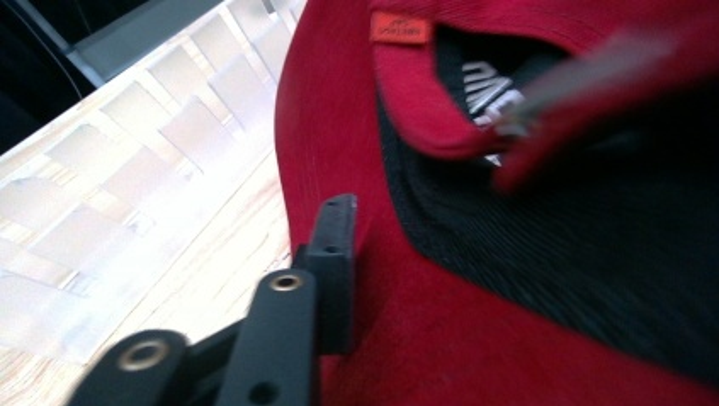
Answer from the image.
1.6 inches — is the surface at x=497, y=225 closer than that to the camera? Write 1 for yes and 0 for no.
0
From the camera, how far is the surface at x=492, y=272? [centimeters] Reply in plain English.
The surface at x=492, y=272 sits 8.9 centimeters from the camera.
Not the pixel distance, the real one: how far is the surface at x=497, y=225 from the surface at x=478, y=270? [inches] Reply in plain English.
Straight-line distance, the surface at x=497, y=225 to the surface at x=478, y=270: 0.5 inches.
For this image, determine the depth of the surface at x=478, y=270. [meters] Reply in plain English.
Along the camera's viewing axis, the surface at x=478, y=270 is 0.091 meters out.
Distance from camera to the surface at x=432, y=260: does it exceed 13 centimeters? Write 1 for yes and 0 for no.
0
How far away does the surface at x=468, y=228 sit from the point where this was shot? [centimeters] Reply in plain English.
From the viewpoint of this photo, the surface at x=468, y=228 is 9.9 centimeters away.
